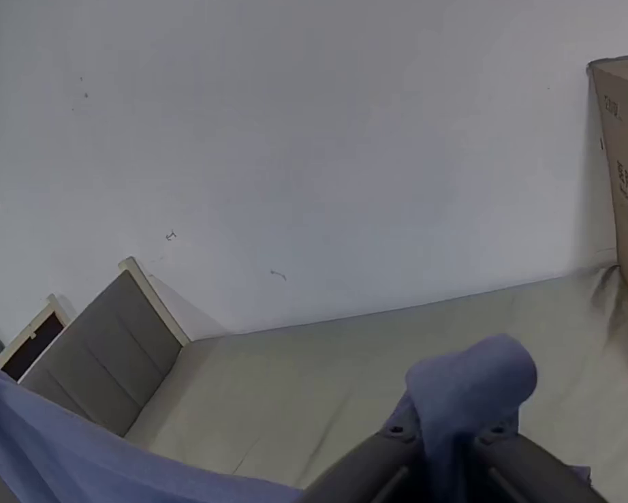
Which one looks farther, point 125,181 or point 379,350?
point 125,181

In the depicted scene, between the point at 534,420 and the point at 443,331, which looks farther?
the point at 443,331

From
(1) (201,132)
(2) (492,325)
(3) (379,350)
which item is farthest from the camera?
(1) (201,132)

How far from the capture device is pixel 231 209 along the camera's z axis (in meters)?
1.118

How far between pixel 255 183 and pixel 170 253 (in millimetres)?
475

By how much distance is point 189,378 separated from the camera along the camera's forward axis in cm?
125.2

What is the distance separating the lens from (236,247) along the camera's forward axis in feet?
3.881

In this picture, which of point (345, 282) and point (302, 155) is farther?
point (345, 282)

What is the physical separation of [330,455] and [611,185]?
0.832m

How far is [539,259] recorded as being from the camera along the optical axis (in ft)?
2.725

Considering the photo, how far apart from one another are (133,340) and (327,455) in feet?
2.956

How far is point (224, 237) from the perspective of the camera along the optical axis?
1181mm

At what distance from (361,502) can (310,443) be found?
78.6 cm

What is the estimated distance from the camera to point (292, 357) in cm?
107.6

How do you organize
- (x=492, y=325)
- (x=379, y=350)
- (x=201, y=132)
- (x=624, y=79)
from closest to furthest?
(x=624, y=79)
(x=492, y=325)
(x=379, y=350)
(x=201, y=132)

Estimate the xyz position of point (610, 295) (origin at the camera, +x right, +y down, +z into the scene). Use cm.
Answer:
(63.8, 10.3, 66.9)

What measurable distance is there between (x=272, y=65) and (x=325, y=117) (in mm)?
183

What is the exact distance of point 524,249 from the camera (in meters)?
0.836

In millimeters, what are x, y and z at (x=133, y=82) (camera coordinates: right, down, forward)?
(-563, -473, 1033)

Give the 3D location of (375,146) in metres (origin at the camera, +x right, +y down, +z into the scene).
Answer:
(0.133, -0.240, 0.860)

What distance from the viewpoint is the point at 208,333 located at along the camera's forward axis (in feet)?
4.844

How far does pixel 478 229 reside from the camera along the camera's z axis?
0.860m

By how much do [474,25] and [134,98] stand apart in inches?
37.41
